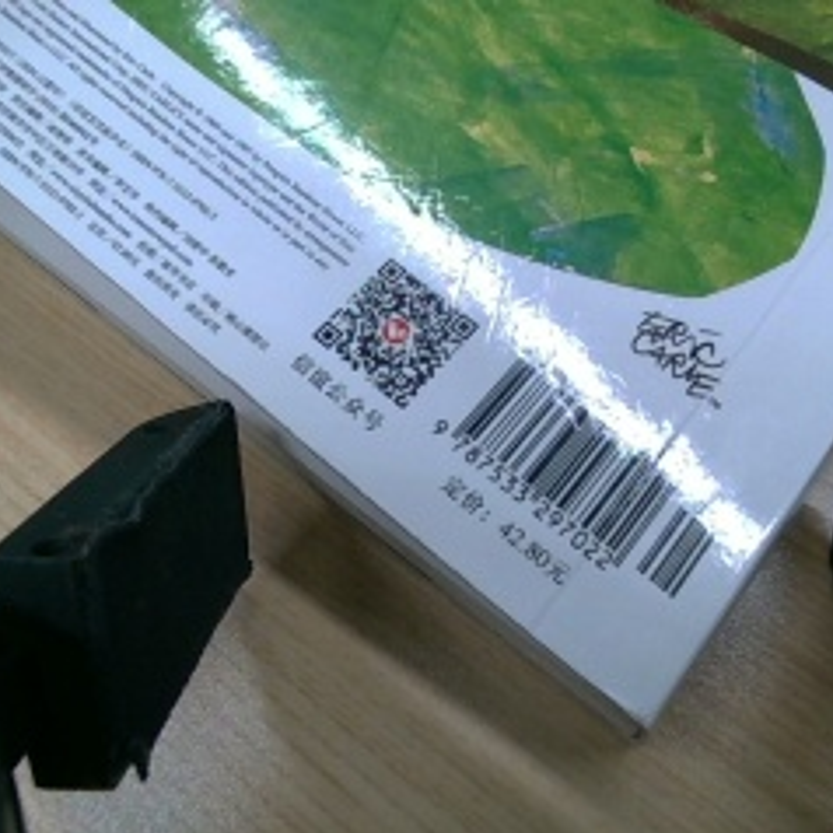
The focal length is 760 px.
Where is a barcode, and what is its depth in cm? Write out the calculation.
Position in the image: (530, 425)
Edge pixels: (488, 395), (698, 559)
Apparent size = √((698 - 488)² + (559 - 395)²) = 266 px
True size ≈ 3.3 cm
Distance = focal length · true size / apparent size = 760 · 3.3 / 266 = 9.4 cm
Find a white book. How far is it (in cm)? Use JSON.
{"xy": [540, 243], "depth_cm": 10.5}
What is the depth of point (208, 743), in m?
0.097
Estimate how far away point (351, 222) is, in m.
0.106
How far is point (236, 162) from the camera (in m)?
0.108
